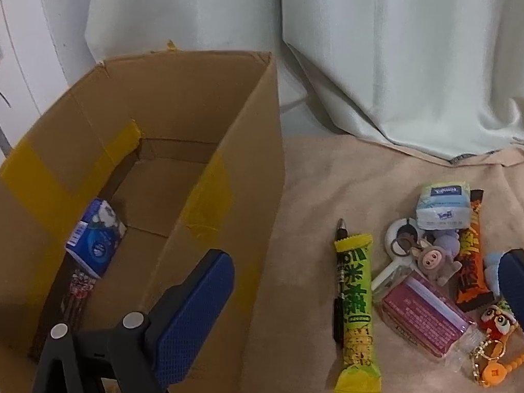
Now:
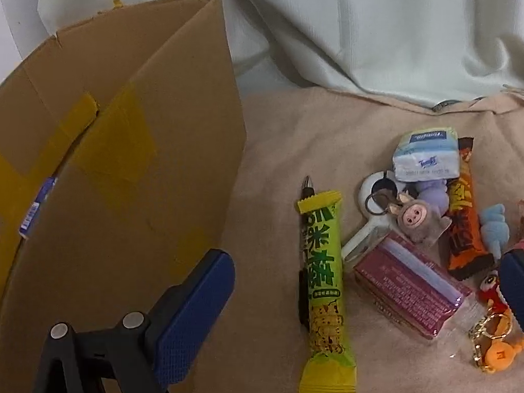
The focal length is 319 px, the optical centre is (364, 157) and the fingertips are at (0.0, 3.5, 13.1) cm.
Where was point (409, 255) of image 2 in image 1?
[427, 291]
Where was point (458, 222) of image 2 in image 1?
[466, 265]
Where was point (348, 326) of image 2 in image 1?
[375, 345]
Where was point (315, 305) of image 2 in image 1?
[350, 327]
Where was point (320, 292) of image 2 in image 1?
[354, 318]
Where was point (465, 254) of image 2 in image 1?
[471, 291]
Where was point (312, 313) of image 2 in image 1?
[347, 334]
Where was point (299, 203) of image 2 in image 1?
[336, 243]
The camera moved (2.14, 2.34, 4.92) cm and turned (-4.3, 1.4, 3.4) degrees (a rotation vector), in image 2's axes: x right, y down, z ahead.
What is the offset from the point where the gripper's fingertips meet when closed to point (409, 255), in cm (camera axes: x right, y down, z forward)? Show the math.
In image 1: (427, 291)
Lens distortion: too large to triangulate
Estimated depth ≈ 19.0 cm
Right of the camera ≈ 2.8 cm
Down from the camera ≈ 6.1 cm
Offset = (right, down, depth) - fingertips = (2.8, 6.1, 19.0) - (0.0, 3.5, 13.1) = (2.8, 2.6, 5.9) cm
Would the fingertips close on that exact spot? no
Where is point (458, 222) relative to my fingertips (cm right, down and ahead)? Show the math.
In image 1: (466, 265)
Lens distortion: too large to triangulate
Estimated depth ≈ 22.7 cm
Right of the camera ≈ 7.0 cm
Down from the camera ≈ 4.8 cm
Offset = (right, down, depth) - fingertips = (7.0, 4.8, 22.7) - (0.0, 3.5, 13.1) = (7.0, 1.3, 9.6) cm
Would the fingertips close on that exact spot? no
